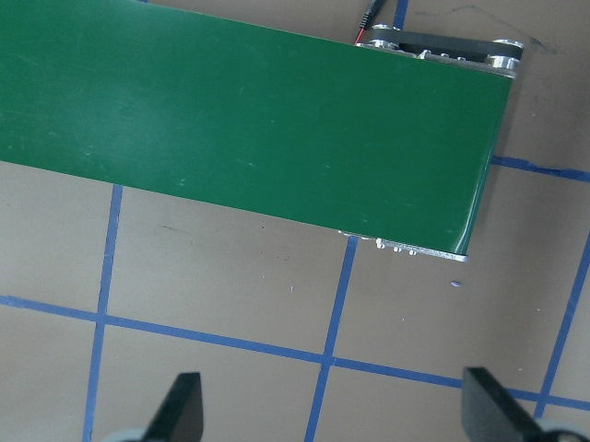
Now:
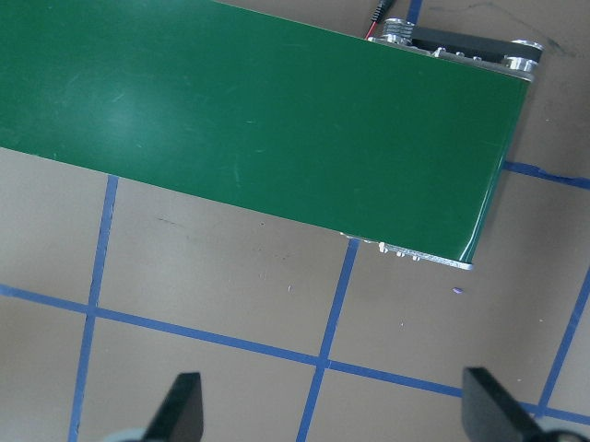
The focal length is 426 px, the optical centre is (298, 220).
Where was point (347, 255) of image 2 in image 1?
[346, 253]
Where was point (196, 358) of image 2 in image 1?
[205, 361]
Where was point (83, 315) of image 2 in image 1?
[93, 323]
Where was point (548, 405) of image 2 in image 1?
[550, 393]
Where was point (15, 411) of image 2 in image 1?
[29, 420]
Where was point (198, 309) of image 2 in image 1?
[204, 313]
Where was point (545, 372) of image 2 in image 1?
[545, 361]
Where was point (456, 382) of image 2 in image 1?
[458, 374]
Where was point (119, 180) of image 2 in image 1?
[123, 189]
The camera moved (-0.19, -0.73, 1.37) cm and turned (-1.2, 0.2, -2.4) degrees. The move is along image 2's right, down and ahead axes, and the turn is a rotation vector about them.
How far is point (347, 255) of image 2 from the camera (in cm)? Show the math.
Same point in image 1: (346, 253)
Lens distortion: small
Corrected for the turn = (346, 253) rotated by (1.2, -0.2, 2.4) degrees = (343, 246)
Shift in y = 246 - 255 = -9 px, too small to triangulate
Depth ≈ 42.7 cm
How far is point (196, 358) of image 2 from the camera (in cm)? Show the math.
Same point in image 1: (205, 361)
Lens distortion: small
Corrected for the turn = (205, 361) rotated by (1.2, -0.2, 2.4) degrees = (198, 347)
Shift in y = 347 - 358 = -11 px
Pixels from centre = 347 - 220 = 127 px
Depth = (focal length · move down - pixels from centre · move ahead) / shift = (426 · (-0.73) - 127 · 1.37) / (-11) = (-310.98 - 173.99) / (-11) = -484.97 / (-11) = 44.1 cm
